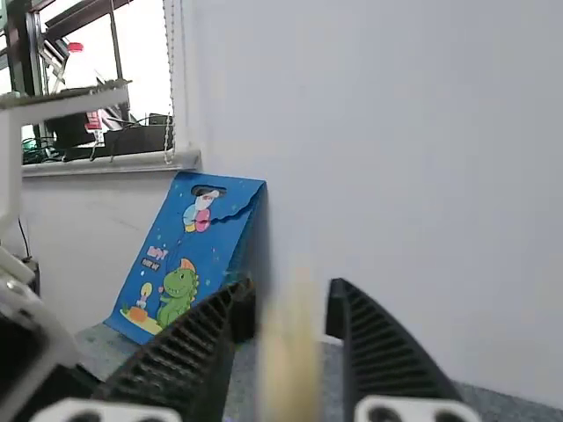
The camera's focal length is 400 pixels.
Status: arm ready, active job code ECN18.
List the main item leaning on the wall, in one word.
Bag
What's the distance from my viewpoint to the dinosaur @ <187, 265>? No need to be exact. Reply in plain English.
Somewhere near 563 mm.
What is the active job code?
The active job code is ECN18.
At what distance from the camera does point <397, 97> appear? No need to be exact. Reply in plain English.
443 mm.
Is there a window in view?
Yes, at the upper left.
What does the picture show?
A blue bag with a cartoon dinosaur leans against a pale wall below a window, with black gripper fingers and a blurry cream object in front.
